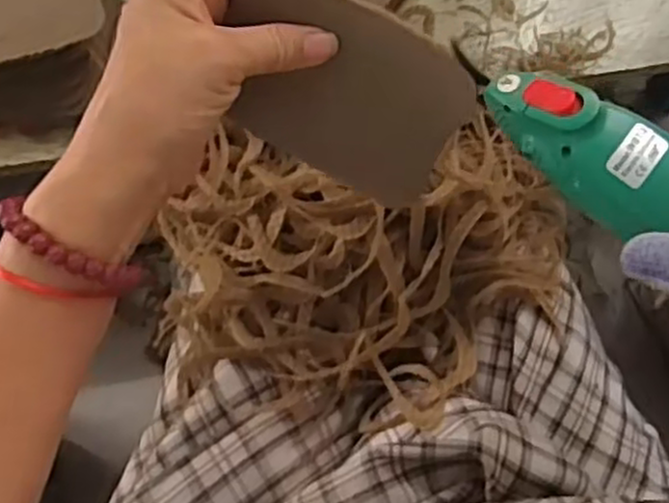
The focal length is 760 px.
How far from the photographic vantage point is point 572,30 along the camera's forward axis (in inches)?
19.64

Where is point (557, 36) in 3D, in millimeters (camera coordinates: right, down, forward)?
(155, -149, 498)

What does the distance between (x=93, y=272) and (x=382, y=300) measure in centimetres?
19.9

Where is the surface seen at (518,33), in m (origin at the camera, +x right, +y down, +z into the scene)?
(0.128, -0.151, 0.500)

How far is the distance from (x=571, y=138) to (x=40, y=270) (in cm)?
20.6

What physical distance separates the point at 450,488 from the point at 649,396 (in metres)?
0.636

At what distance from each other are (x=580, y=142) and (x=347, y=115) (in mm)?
119

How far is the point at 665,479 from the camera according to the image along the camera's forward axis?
18.66 inches

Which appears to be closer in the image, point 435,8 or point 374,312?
point 374,312

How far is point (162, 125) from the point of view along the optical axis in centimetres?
30.3

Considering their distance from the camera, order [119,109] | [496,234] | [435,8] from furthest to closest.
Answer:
1. [435,8]
2. [496,234]
3. [119,109]

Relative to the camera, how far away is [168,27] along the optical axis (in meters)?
0.305

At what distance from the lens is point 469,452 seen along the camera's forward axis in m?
0.405

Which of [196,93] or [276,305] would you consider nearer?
[196,93]

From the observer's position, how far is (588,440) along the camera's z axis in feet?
1.518

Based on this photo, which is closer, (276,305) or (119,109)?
(119,109)

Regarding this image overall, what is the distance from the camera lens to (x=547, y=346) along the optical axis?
0.474 meters

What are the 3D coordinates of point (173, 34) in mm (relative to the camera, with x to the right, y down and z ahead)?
(-63, -87, 304)

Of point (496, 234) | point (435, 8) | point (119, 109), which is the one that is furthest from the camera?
point (435, 8)

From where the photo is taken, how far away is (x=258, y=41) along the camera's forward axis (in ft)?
1.027

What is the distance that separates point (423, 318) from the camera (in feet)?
1.592

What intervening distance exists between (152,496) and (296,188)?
18.4 centimetres

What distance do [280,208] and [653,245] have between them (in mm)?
241
